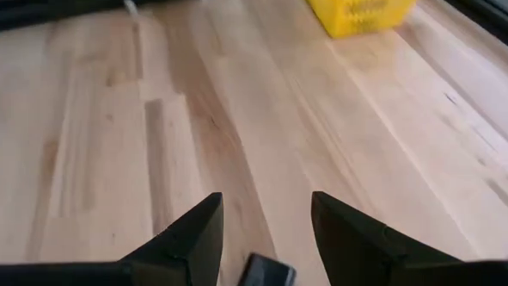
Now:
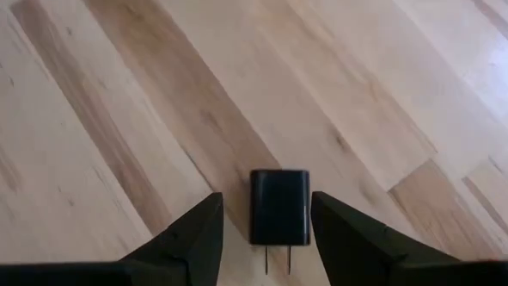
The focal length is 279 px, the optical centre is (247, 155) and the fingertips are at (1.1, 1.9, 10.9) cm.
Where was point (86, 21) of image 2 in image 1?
[183, 121]
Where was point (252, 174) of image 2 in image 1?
[250, 255]
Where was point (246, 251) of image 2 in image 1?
out of view
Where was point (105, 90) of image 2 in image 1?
[174, 166]
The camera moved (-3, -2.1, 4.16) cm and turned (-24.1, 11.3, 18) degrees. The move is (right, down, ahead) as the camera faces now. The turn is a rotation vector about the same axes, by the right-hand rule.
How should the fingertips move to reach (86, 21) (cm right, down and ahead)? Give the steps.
In image 1: (183, 121)
Lens distortion: small
Corrected for the turn = (183, 121) rotated by (24.1, -11.3, -18) degrees = (77, 19)
Shift in x = 77 - 86 = -9 px, too small to triangulate
Estimated depth ≈ 19.4 cm
Right of the camera ≈ -11.4 cm
Down from the camera ≈ -9.4 cm
From the fingertips = (right, down, depth) - fingertips = (-11.4, -9.4, 19.4) - (1.1, 1.9, 10.9) = (-12.5, -11.3, 8.5) cm
Between the fingers? no
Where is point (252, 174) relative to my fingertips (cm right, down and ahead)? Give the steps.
In image 1: (250, 255)
Lens distortion: small
Corrected for the turn = (250, 255) rotated by (24.1, -11.3, -18) degrees = (207, 139)
Shift in x = 207 - 252 = -45 px
Pixels from centre = 207 - 247 = -40 px
Depth = (focal length · move right - pixels from centre · move ahead) / shift = (279 · (-3) - (-40) · 4.16) / (-45) = (-837 - (-166.4)) / (-45) = -670.6 / (-45) = 14.9 cm
Right of the camera = (x - centre x) · depth / focal length = (252 - 247) · 14.9 / 279 = 0.3 cm
Down from the camera = (y - centre y) · depth / focal length = (174 - 155) · 14.9 / 279 = 1.0 cm
From the fingertips = (right, down, depth) - fingertips = (0.3, 1.0, 14.9) - (1.1, 1.9, 10.9) = (-0.8, -0.9, 4.0) cm
Between the fingers? no
